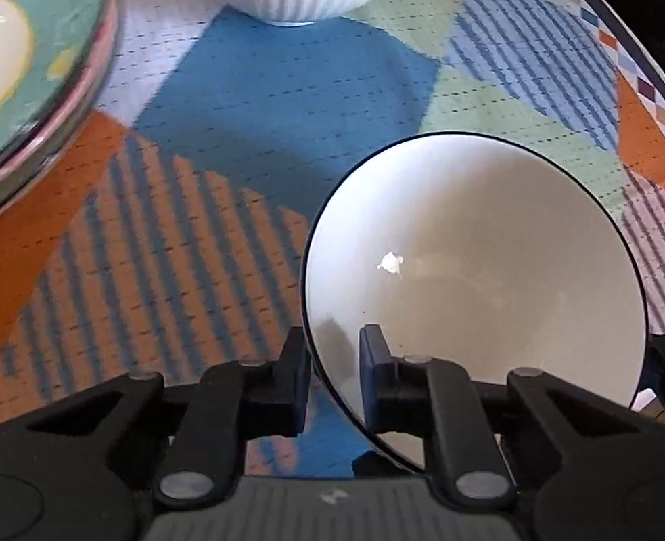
The spot at 21,364 lies at roughly 17cm from the camera.
The real-world distance between the spot at 40,88 and the big bowl at 473,269 is approximately 20cm.
Of the spot at 447,128 and the big bowl at 473,269, the lower depth value goes to the big bowl at 473,269.
The actual distance between the spot at 21,364 and the spot at 256,482 is close to 15cm.
